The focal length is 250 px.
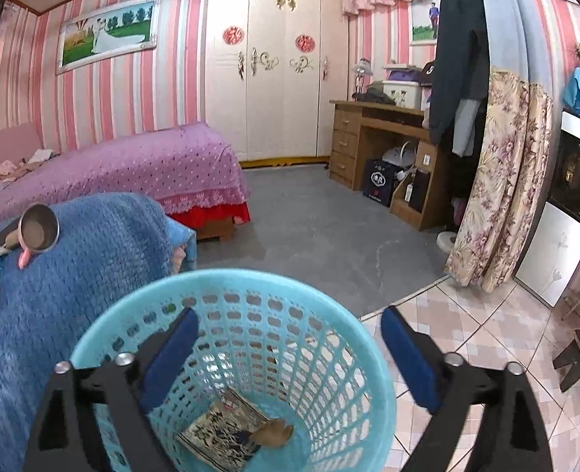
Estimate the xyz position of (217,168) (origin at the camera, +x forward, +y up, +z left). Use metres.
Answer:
(0.987, 0.282, 0.305)

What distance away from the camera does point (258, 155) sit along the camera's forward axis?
2.457 m

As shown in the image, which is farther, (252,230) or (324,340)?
(252,230)

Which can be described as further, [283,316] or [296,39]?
[296,39]

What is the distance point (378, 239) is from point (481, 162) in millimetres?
724

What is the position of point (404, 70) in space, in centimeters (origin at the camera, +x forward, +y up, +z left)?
(148.9, 130.8, -90.3)

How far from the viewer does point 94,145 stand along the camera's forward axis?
1.575m

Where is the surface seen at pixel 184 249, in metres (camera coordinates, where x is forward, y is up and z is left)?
(0.573, -0.032, 0.260)

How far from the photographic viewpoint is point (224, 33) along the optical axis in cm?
169.1

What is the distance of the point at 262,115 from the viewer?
226.4 centimetres

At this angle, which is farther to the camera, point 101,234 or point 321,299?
point 101,234

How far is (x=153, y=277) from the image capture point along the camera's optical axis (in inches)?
13.99

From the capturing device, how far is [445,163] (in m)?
1.218

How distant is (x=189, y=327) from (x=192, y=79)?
3.039 metres

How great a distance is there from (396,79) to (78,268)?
220.4 centimetres

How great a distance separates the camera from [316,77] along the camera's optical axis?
2253 mm

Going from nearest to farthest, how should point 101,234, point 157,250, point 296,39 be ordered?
point 101,234
point 157,250
point 296,39

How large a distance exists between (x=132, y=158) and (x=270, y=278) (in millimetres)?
992

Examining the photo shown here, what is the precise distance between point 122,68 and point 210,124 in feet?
4.722

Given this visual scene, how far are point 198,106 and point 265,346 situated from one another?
9.593 ft

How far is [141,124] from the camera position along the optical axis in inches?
89.45

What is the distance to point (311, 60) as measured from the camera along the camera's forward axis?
2.138 m

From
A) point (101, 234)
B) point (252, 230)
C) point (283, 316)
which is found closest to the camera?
point (283, 316)
